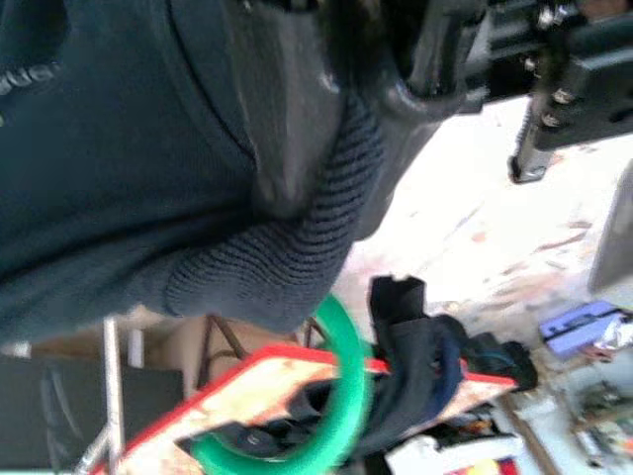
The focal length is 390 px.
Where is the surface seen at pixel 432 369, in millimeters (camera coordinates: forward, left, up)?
(724, -215, -230)

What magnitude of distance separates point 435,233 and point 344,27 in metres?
1.424

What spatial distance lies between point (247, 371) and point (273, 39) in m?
0.509

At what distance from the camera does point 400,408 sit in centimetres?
69.5

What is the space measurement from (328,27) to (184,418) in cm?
64.7

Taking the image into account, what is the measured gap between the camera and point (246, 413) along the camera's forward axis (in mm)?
646

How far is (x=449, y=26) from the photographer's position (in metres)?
0.085

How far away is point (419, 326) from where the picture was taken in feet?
2.274

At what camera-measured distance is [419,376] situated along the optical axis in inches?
27.63

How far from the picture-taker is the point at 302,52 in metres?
0.082

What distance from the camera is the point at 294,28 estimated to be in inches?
3.14

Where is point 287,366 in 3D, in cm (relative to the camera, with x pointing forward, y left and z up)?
(54.7, 4.0, -16.9)

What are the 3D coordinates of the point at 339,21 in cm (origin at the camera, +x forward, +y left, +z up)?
(8.3, -0.5, 4.8)

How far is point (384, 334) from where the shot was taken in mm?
711

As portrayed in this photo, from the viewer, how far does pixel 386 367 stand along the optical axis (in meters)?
0.691

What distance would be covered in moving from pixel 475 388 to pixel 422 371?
292mm
